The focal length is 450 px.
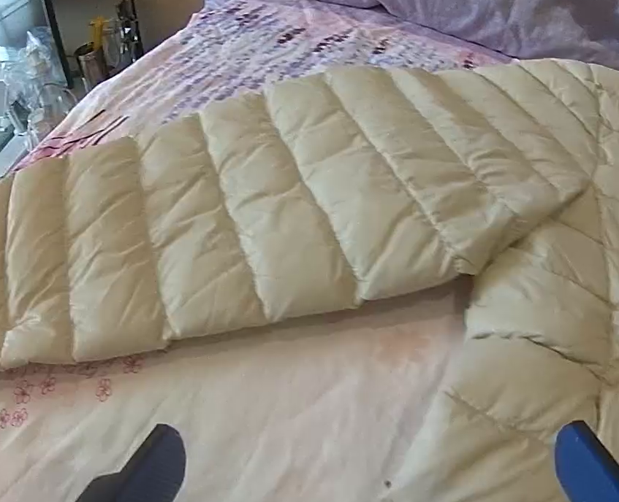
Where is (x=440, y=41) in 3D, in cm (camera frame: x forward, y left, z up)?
(39.0, -11.9, 20.7)

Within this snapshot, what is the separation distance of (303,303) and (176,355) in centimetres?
6.6

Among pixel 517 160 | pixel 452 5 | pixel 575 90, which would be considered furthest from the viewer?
pixel 452 5

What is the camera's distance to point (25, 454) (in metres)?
0.170

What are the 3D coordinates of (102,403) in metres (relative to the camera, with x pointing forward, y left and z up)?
(0.188, 0.100, -0.068)

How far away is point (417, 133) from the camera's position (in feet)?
0.831

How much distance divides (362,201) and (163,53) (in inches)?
10.50

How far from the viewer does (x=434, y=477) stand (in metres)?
0.142

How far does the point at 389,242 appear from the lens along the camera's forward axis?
0.204m

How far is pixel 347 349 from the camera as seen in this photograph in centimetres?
20.5

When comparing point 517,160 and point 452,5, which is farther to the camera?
point 452,5

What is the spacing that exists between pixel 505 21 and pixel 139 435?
1.377 ft

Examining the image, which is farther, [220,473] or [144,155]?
[144,155]

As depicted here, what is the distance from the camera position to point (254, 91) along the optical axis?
32.5 cm

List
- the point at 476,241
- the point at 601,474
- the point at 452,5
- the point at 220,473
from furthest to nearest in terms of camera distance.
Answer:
the point at 452,5 → the point at 476,241 → the point at 220,473 → the point at 601,474

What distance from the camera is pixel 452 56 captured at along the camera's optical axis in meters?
0.371

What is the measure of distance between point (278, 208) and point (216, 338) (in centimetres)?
7.1

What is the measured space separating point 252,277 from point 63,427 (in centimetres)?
11.9

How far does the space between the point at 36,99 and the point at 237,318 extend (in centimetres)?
73.3

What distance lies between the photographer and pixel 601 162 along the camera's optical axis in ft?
0.871

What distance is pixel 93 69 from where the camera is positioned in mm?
731

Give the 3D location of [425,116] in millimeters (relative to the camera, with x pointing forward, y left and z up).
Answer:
(267, -70, 86)

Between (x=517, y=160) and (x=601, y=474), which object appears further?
(x=517, y=160)
